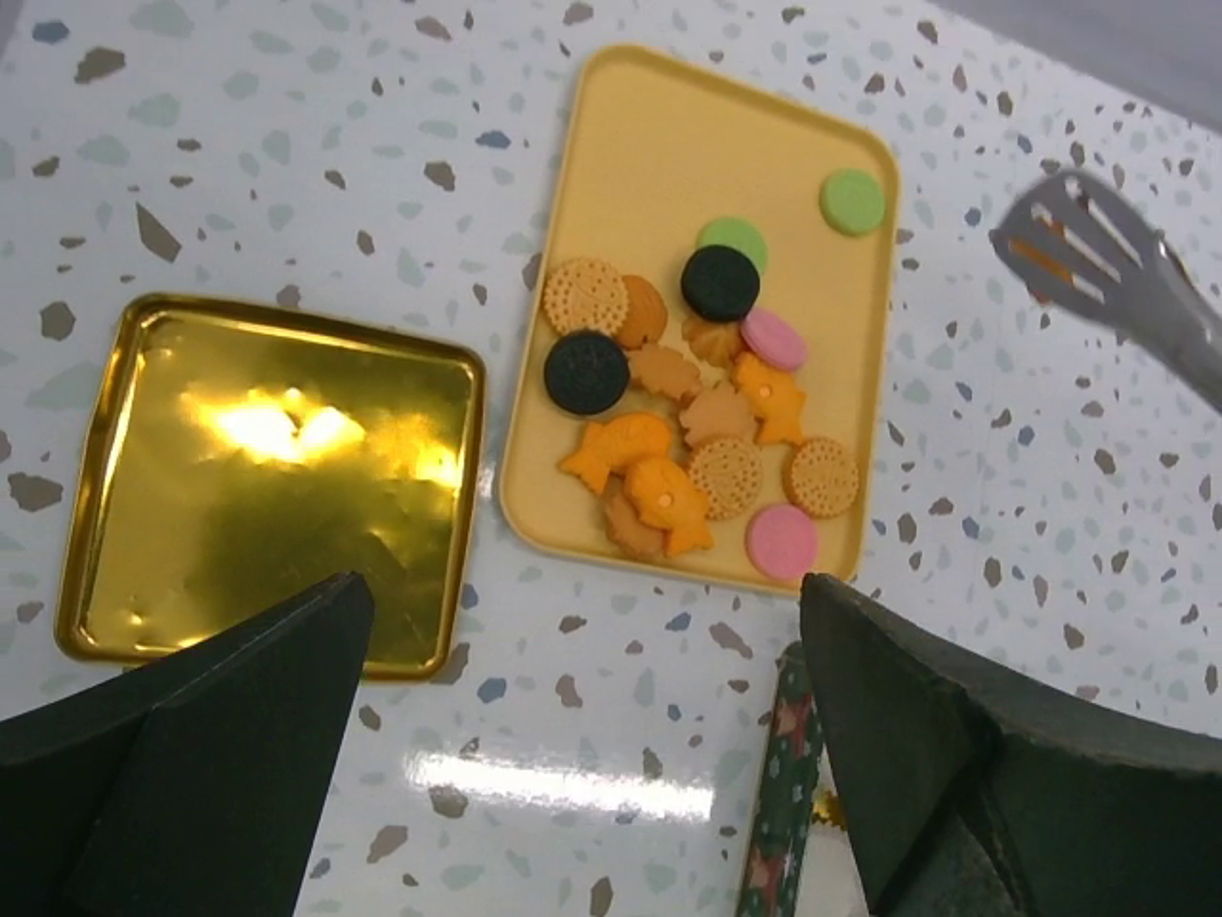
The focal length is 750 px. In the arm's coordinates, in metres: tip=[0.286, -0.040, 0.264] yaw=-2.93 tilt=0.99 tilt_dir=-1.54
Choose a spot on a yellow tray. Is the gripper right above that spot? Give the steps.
Yellow tray: at (273, 449)
Going straight down, the gripper lands at: (473, 568)
Gap right in the image: about -0.100 m
Gap up in the image: about 0.059 m
Image right, in the arm's axes = (cos(yaw), sin(yaw)) = (cos(-2.93), sin(-2.93)) = (-0.978, -0.210)
Image up, in the arm's axes = (-sin(yaw), cos(yaw)) = (0.210, -0.978)
Move = gap right * image right + gap up * image up = -0.100 * (-0.978, -0.210) + 0.059 * (0.210, -0.978) = (0.110, -0.037) m
New position = tip + move = (0.286, -0.040) + (0.110, -0.037) = (0.396, -0.077) m
Length of the move = sqrt(0.110^2 + (-0.037)^2) = 0.116 m
Lined up (within 0.02 m)? 0.116 >= 0.02, so no
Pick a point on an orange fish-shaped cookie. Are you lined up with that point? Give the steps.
Orange fish-shaped cookie: at (634, 438)
Going straight down, the gripper lands at: (473, 568)
Gap right in the image: about 0.083 m
Gap up in the image: about 0.070 m
Image right, in the arm's axes = (cos(yaw), sin(yaw)) = (cos(-2.93), sin(-2.93)) = (-0.978, -0.210)
Image up, in the arm's axes = (-sin(yaw), cos(yaw)) = (0.210, -0.978)
Move = gap right * image right + gap up * image up = 0.083 * (-0.978, -0.210) + 0.070 * (0.210, -0.978) = (-0.066, -0.086) m
New position = tip + move = (0.286, -0.040) + (-0.066, -0.086) = (0.220, -0.126) m
Length of the move = sqrt((-0.066)^2 + (-0.086)^2) = 0.108 m
Lined up (within 0.02 m)? 0.108 >= 0.02, so no
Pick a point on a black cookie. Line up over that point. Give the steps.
Black cookie: at (587, 363)
Going straight down, the gripper lands at: (473, 568)
Gap right in the image: about 0.055 m
Gap up in the image: about 0.108 m
Image right, in the arm's axes = (cos(yaw), sin(yaw)) = (cos(-2.93), sin(-2.93)) = (-0.978, -0.210)
Image up, in the arm's axes = (-sin(yaw), cos(yaw)) = (0.210, -0.978)
Move = gap right * image right + gap up * image up = 0.055 * (-0.978, -0.210) + 0.108 * (0.210, -0.978) = (-0.031, -0.117) m
New position = tip + move = (0.286, -0.040) + (-0.031, -0.117) = (0.255, -0.157) m
Length of the move = sqrt((-0.031)^2 + (-0.117)^2) = 0.121 m
Lined up before moving (within 0.02 m)? 0.121 >= 0.02, so no
